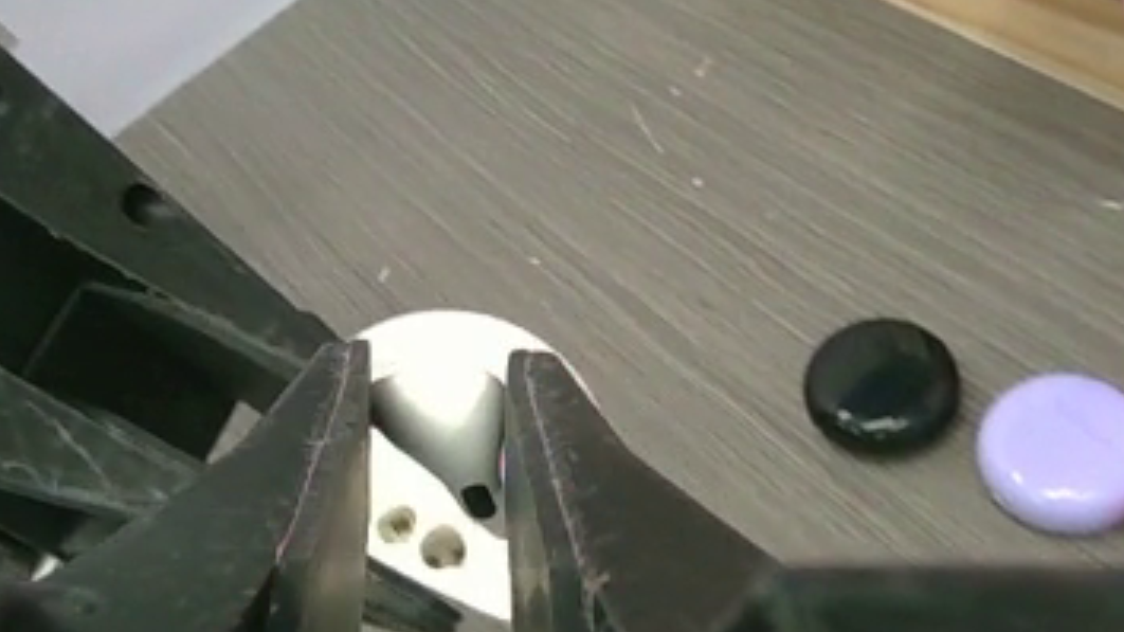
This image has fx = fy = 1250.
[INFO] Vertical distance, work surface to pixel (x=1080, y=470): 2cm
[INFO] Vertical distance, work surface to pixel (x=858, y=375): 2cm
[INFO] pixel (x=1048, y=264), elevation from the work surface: 0cm
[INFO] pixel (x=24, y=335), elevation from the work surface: 23cm
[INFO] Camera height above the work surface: 37cm
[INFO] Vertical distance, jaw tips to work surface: 26cm
